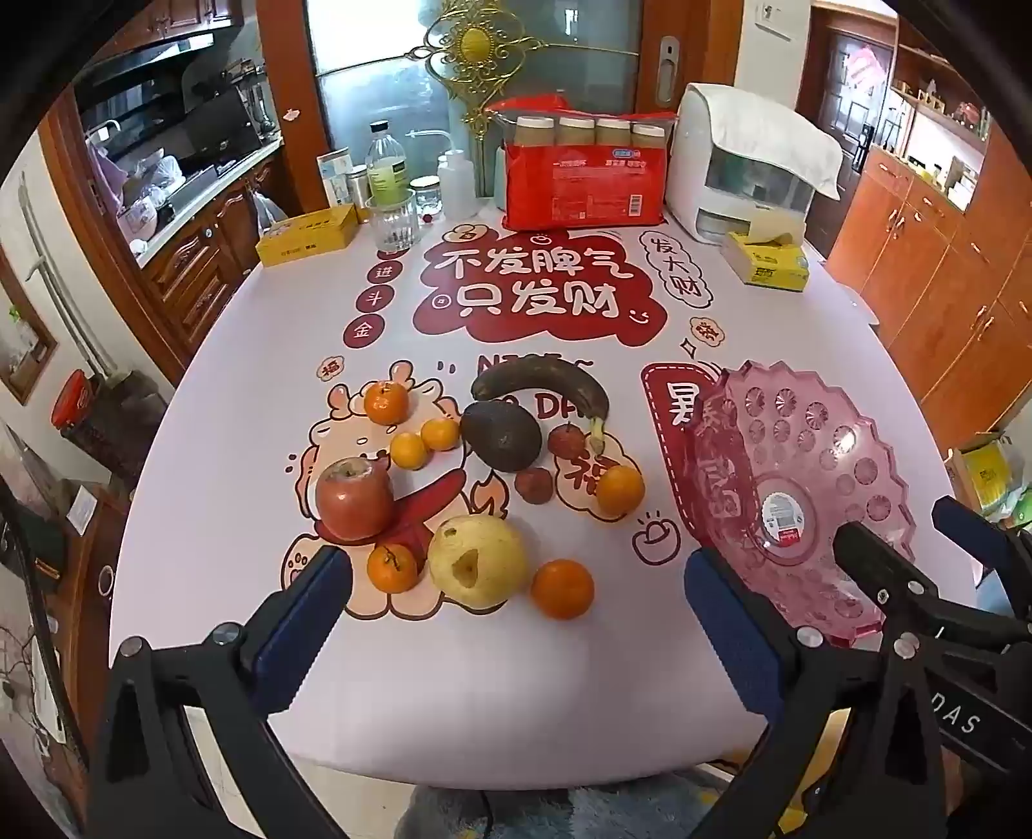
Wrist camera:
Query: Going by the picture alone, is the yellow tissue box at (764, 257) up or down from the pink plastic fruit plate at (805, 452)? One word.
Result: Up.
Query: The yellow pear is where the white dispenser box at (741, 168) has to end up. Which way does it move, left or right?
Result: Left.
Query: Is the dark avocado too wide to fit in the gripper, which opens to 34 millimeters?
Result: Yes.
Query: Answer farther or closer: relative to the camera, which way must the red apple move to reach the white dispenser box at (741, 168)?
Result: Farther.
Query: relative to the pink plastic fruit plate at (805, 452), is the yellow carton at (307, 235) down or up in the photo
Result: Up.
Query: Considering only the vertical axis of the image, is the blackened banana down or up from the yellow tissue box at (764, 257)?
Result: Down.
Query: With the yellow tissue box at (764, 257) as the fixed target, is the yellow pear moved down or up in the image?
Result: Up.
